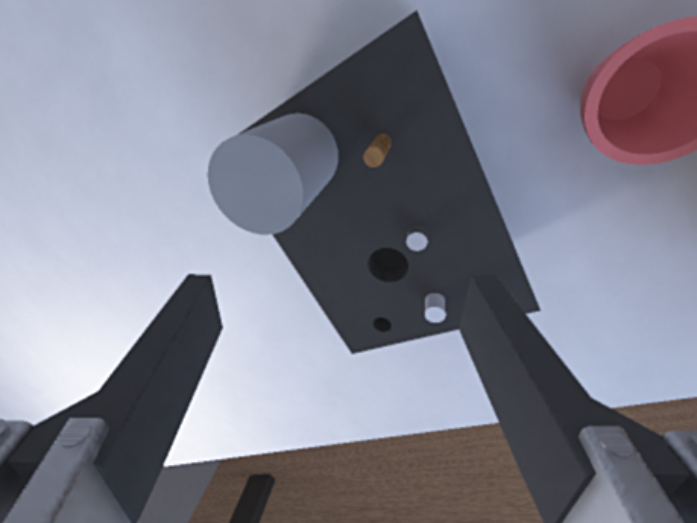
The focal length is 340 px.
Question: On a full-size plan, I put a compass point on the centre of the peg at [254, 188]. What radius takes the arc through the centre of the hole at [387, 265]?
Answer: 3 inches.

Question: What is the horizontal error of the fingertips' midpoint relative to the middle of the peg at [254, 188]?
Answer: 2 inches.

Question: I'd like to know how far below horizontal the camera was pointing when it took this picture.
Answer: 56°.

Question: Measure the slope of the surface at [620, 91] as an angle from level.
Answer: 0°.

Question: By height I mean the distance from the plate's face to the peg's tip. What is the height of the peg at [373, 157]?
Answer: 1 inch.

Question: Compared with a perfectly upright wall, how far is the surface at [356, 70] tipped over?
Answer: 90°.

